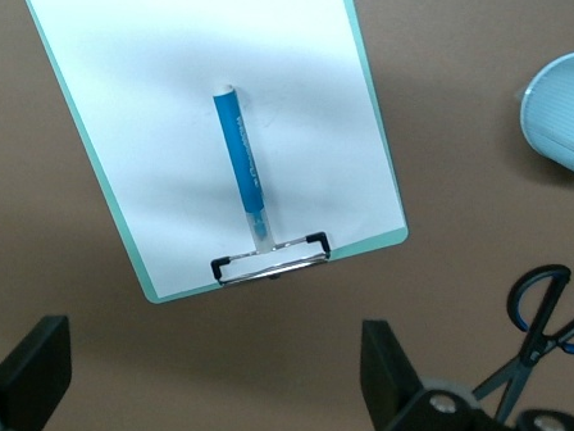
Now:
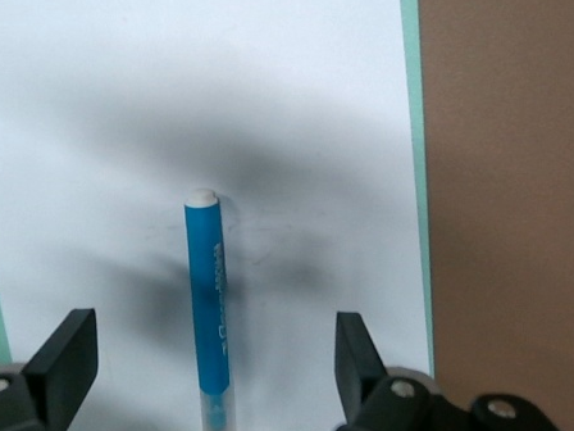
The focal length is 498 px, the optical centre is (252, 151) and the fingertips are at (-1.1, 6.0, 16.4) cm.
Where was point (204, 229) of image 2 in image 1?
[228, 108]
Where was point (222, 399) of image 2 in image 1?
[261, 215]
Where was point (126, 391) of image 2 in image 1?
[199, 227]
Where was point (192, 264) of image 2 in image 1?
[225, 132]
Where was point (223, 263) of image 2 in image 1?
[244, 129]
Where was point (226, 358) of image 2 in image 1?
[259, 189]
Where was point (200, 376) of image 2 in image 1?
[244, 202]
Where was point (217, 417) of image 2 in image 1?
[260, 227]
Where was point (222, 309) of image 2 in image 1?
[250, 158]
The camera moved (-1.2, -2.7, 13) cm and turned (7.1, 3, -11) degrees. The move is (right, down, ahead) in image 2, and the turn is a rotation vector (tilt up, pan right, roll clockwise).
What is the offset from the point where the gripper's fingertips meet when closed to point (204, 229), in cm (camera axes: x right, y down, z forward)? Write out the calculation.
In image 1: (228, 108)
Lens distortion: small
Corrected for the turn = (228, 108) rotated by (-7.1, -3, 11) degrees = (205, 163)
Shift in y = 163 - 229 = -66 px
Pixels from centre = 163 - 151 = 12 px
Depth = (focal length × move down - pixels from centre × move ahead) / shift = (498 × (-2.7) - 12 × 13) / (-66) = (-1344.6 - 156) / (-66) = -1500.6 / (-66) = 22.7 cm
Right of the camera = (x - centre x) × depth / focal length = (204 - 252) × 22.7 / 498 = -2.2 cm
Down from the camera = (y - centre y) × depth / focal length = (229 - 151) × 22.7 / 498 = 3.6 cm
Offset = (right, down, depth) - fingertips = (-2.2, 3.6, 22.7) - (-1.1, 6.0, 16.4) = (-1.1, -2.4, 6.3) cm
If I closed now, would that point be between the fingertips? no
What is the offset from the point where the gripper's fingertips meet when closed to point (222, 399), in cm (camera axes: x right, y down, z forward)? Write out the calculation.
In image 1: (261, 215)
Lens distortion: small
Corrected for the turn = (261, 215) rotated by (-7.1, -3, 11) degrees = (216, 277)
Shift in y = 277 - 399 = -122 px
Pixels from centre = 277 - 151 = 126 px
Depth = (focal length × move down - pixels from centre × move ahead) / shift = (498 × (-2.7) - 126 × 13) / (-122) = (-1344.6 - 1638) / (-122) = -2982.6 / (-122) = 24.4 cm
Right of the camera ≈ -1.5 cm
Down from the camera ≈ 12.3 cm
Offset = (right, down, depth) - fingertips = (-1.5, 12.3, 24.4) - (-1.1, 6.0, 16.4) = (-0.4, 6.3, 8.0) cm
If I closed now, would that point be between the fingertips? no
